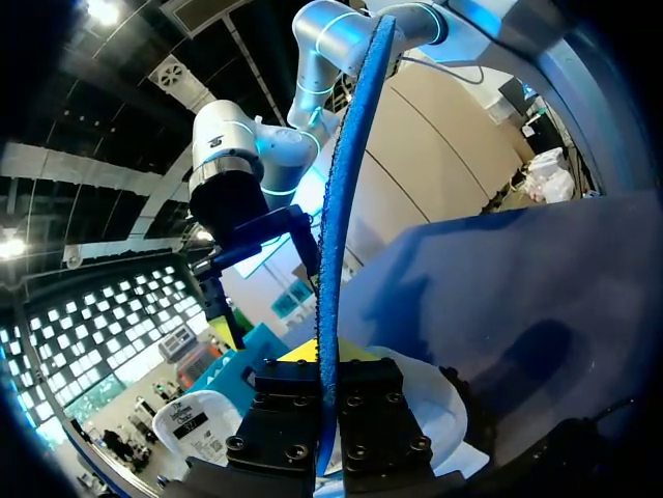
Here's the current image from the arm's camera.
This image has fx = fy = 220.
the spot at (x=178, y=316) camera depth ... 6.43m
the spot at (x=255, y=97) to the spot at (x=448, y=165) straight line ... 6.00m
range offset the spot at (x=255, y=97) behind the spot at (x=448, y=165) ... 3.10m
lens-to-spot at (x=441, y=264) distance ... 0.41m
depth to the spot at (x=159, y=216) ... 5.87m
less depth (the spot at (x=183, y=238) vs the spot at (x=155, y=294)) ... The spot at (x=155, y=294)
